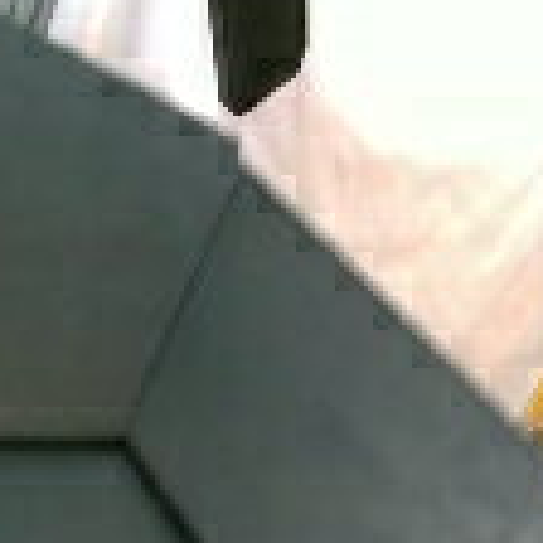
point [496, 424] depth from viewpoint ... 514 millimeters
point [351, 89] camera depth ... 710 millimeters
lens-to-point [50, 186] distance ... 523 millimeters
point [399, 36] range from camera ... 688 millimeters
point [278, 341] distance to camera ... 571 millimeters
